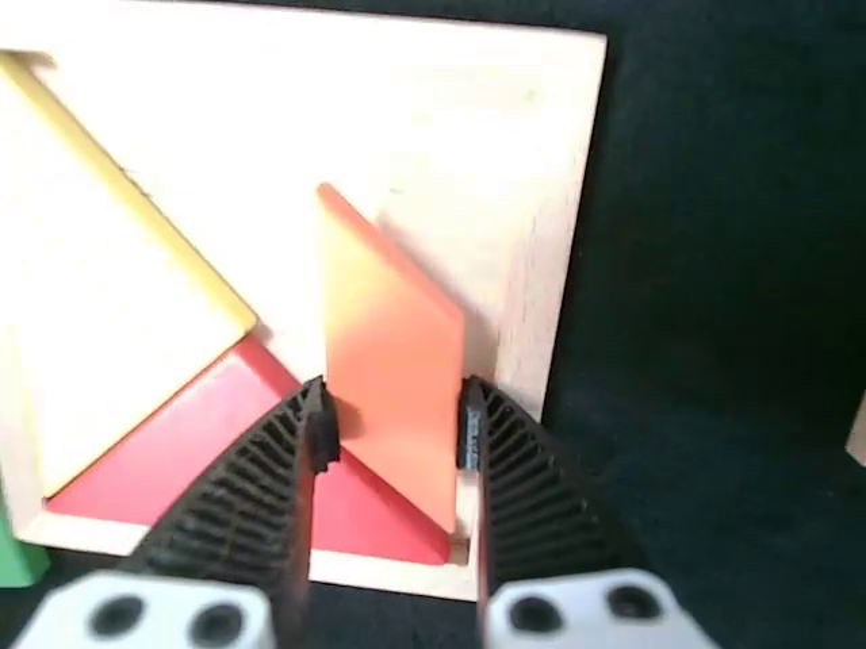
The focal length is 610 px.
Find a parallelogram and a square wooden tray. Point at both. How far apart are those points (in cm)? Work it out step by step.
Parallelogram: pixel (394, 352), depth ≈ 12.1 cm
Square wooden tray: pixel (541, 203), depth ≈ 12.2 cm
Difference across the image ≈ 4.1 cm
Depth difference = 12.2 − 12.1 = 0.1 cm
Total distance = √(difference across the image² + depth difference²) = √(4.1² + 0.1²) = 4.1 cm
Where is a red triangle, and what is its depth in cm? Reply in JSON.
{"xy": [164, 453], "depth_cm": 14.7}
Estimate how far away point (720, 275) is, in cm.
12.5
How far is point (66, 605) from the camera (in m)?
0.074
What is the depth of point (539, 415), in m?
0.140
